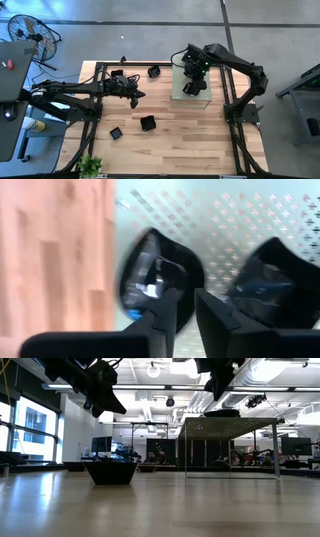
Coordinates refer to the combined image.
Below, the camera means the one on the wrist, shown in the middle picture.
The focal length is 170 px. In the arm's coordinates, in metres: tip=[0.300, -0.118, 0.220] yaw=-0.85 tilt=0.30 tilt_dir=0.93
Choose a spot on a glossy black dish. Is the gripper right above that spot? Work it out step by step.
Glossy black dish: at (157, 273)
Spot straight below the gripper: (186, 281)
Offset right in the image ≈ -0.027 m
Offset up in the image ≈ 0.007 m
Image right, in the arm's axes = (cos(yaw), sin(yaw)) = (cos(-0.85), sin(-0.85)) = (0.660, -0.751)
Image up, in the arm's axes = (-sin(yaw), cos(yaw)) = (0.751, 0.660)
Move = offset right × image right + offset up × image up = -0.027 × (0.660, -0.751) + 0.007 × (0.751, 0.660) = (-0.013, 0.025) m
Target = tip + move = (0.300, -0.118) + (-0.013, 0.025) = (0.287, -0.093) m
Length of the move = √((-0.013)² + 0.025²) = 0.028 m
Lined up (within 0.02 m)? 0.028 ≥ 0.02, so no
